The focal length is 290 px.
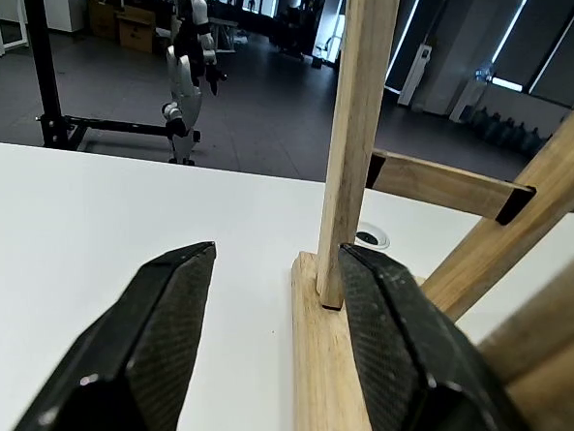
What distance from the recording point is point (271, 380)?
0.19 metres

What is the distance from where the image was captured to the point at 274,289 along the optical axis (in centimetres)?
26.0

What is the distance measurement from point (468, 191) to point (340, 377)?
13.8 centimetres

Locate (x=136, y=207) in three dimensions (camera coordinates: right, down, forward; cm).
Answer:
(-15.6, -0.8, 30.5)

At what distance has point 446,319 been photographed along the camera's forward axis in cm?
5.9

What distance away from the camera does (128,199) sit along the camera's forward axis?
31.2cm

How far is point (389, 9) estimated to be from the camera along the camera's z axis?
14.6 cm

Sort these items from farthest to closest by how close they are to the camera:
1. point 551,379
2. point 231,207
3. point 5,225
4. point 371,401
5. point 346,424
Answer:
point 231,207
point 5,225
point 346,424
point 371,401
point 551,379

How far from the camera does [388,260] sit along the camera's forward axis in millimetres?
77

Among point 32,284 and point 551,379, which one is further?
point 32,284

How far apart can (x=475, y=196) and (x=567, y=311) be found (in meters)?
0.14

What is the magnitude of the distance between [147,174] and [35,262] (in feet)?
0.54

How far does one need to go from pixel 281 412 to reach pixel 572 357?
0.563ft

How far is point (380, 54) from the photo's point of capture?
0.16 metres

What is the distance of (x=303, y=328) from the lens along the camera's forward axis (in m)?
0.20

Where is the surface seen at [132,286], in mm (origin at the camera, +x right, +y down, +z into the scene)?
(-36, 16, 66)

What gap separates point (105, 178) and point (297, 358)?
0.935 feet

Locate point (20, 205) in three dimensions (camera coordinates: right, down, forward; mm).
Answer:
(-241, -8, 263)

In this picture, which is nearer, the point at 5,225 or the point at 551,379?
the point at 551,379

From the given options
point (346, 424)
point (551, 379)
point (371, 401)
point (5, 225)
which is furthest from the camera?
point (5, 225)

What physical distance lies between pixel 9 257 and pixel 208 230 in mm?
156

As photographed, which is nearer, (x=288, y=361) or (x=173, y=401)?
(x=173, y=401)

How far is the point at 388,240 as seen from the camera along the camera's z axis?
38.7 centimetres
